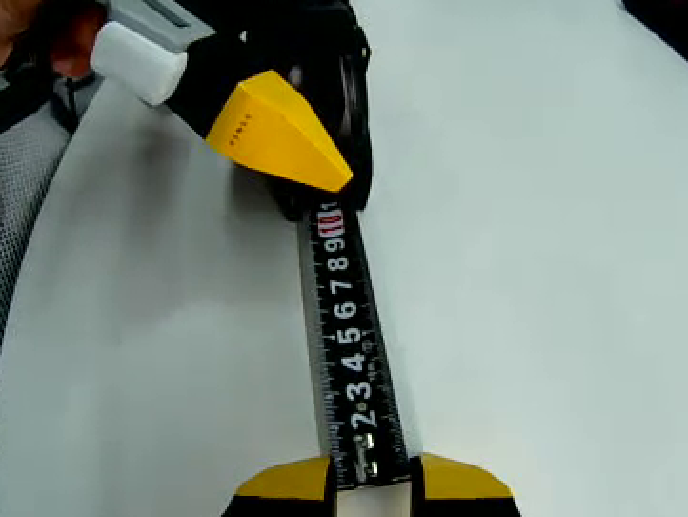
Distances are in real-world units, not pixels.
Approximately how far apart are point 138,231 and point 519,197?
0.195m

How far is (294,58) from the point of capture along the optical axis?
149 mm

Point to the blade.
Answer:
(345, 344)

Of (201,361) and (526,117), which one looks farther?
(526,117)

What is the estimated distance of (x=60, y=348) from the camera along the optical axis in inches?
6.26

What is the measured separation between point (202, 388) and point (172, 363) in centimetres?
1.9

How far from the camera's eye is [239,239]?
0.182 m

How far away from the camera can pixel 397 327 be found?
0.509ft

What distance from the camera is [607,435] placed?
11.6cm

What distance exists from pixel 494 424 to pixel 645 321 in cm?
8.4

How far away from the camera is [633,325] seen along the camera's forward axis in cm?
13.8

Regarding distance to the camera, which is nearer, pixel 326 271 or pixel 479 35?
pixel 326 271

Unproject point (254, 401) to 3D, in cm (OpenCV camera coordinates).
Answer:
(-3.4, 5.3, 14.1)

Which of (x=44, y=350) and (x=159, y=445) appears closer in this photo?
(x=159, y=445)

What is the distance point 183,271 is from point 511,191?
6.36 inches

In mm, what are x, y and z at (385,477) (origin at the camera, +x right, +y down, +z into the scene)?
(11, 63, 103)

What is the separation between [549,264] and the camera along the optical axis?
0.525 feet

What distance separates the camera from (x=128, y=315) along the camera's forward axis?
16.7cm

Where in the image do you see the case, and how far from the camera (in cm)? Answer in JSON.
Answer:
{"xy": [338, 77], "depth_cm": 15.5}
